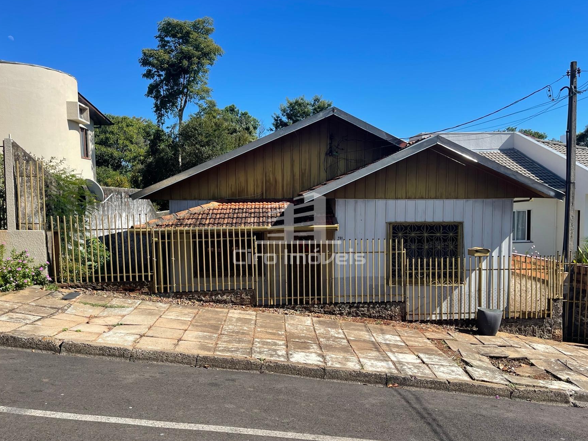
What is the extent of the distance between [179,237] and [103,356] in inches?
125

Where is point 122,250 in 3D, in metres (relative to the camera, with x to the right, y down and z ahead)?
(-3.35, 0.58, 7.98)

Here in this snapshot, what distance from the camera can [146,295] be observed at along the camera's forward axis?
7.98 meters

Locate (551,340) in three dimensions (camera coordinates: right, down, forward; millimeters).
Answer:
(5609, 2605, 8738)

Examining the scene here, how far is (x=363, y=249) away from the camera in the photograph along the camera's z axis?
28.1 feet

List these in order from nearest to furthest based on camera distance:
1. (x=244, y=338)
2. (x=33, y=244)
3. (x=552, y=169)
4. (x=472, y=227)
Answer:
(x=244, y=338), (x=33, y=244), (x=472, y=227), (x=552, y=169)

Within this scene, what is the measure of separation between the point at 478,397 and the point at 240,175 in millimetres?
7467

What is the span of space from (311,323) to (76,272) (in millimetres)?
4575

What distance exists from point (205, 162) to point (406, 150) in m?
4.75

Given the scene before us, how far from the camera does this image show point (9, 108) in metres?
13.8

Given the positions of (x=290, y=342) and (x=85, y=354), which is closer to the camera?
(x=85, y=354)

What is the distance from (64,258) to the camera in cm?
778

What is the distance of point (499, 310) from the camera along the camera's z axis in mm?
8170

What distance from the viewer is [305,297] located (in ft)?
27.8

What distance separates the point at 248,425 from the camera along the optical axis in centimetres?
377

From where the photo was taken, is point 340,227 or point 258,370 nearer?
point 258,370

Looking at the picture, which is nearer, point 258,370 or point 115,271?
point 258,370

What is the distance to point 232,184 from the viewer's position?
10.6 meters

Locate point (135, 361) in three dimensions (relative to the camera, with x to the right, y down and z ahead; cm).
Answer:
(-203, 179, 518)

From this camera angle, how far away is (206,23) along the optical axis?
2272 centimetres

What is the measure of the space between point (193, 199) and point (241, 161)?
5.22ft

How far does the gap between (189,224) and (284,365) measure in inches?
163

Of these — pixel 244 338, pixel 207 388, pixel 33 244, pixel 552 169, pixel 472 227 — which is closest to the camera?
pixel 207 388
